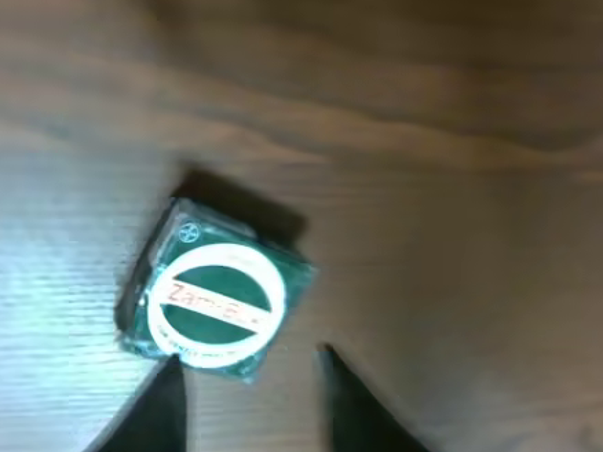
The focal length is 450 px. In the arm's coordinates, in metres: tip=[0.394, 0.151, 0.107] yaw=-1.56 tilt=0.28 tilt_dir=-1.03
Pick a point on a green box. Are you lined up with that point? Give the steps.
Green box: at (219, 284)
Going straight down, the gripper lands at: (190, 255)
Error right in the image: about 0.011 m
Error up in the image: about -0.012 m
Image right, in the arm's axes = (cos(yaw), sin(yaw)) = (cos(-1.56), sin(-1.56)) = (0.011, -1.000)
Image up, in the arm's axes = (-sin(yaw), cos(yaw)) = (1.000, 0.011)
Move = error right * image right + error up * image up = 0.011 * (0.011, -1.000) + (-0.012) * (1.000, 0.011) = (-0.012, -0.011) m
Goal = tip + move = (0.394, 0.151) + (-0.012, -0.011) = (0.382, 0.140) m
Distance to move = sqrt((-0.012)^2 + (-0.011)^2) = 0.016 m
Lined up (within 0.02 m)? 0.016 < 0.02, so yes
